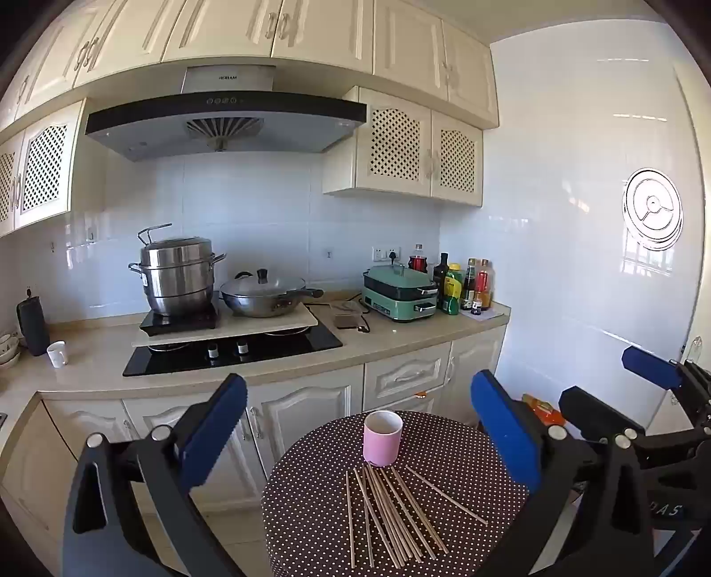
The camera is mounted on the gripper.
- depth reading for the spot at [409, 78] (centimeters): 78.8
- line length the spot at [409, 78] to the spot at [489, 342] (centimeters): 120.6
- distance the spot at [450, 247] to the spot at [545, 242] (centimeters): 61.4
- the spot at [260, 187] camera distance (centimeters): 108.6
